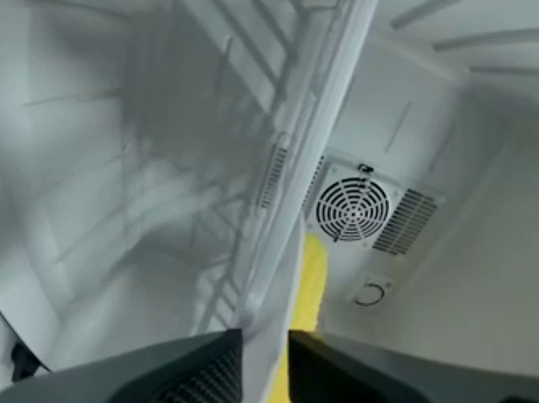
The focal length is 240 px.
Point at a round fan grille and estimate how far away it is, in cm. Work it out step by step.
Pixel: (350, 211)
Edge pixels: (315, 209), (388, 209)
Size in the image = 388 − 315 = 73 px
Actual size ≈ 8.3 cm
Depth = focal length × actual size ÷ size in the image = 240 × 8.3 ÷ 73 = 27.3 cm
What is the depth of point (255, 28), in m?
0.183
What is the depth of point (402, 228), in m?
0.275
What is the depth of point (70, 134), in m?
0.158
